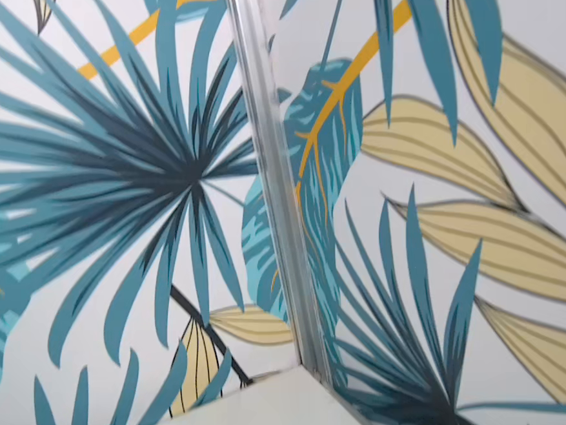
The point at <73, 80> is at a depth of 51.0 cm.
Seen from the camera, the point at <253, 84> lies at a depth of 56.4 cm.
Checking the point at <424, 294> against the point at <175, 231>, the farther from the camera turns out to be the point at <175, 231>.
